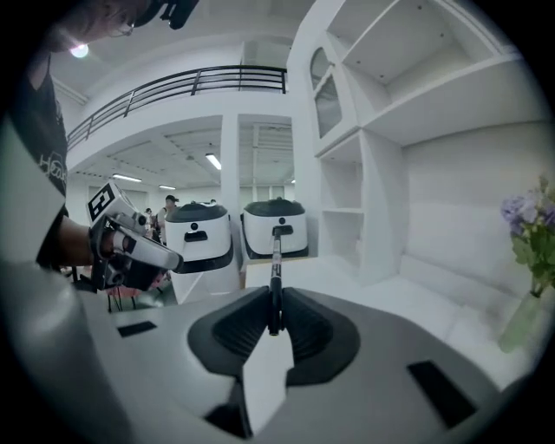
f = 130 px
Is the spot at pixel (189, 198) or the spot at pixel (316, 128) the nearer one? Reply in plain English.
The spot at pixel (316, 128).
ok so the spot at pixel (166, 263) and the spot at pixel (363, 169), which one is further away from the camera in this shot
Reply in plain English.
The spot at pixel (363, 169).
Say which is nearer to the lens: the spot at pixel (219, 230) or the spot at pixel (323, 165). Reply in plain English.
That would be the spot at pixel (323, 165).
Depth to the spot at pixel (273, 123), please. Reply in plain English.
I'd say 180.7 cm.
Measure the spot at pixel (323, 165) to the spot at pixel (273, 123), straight line. Reply in plain English.
They're about 182.4 cm apart.
The spot at pixel (219, 230) to the spot at pixel (166, 263), how far? Reply in plain English.
Looks like 88.6 cm.
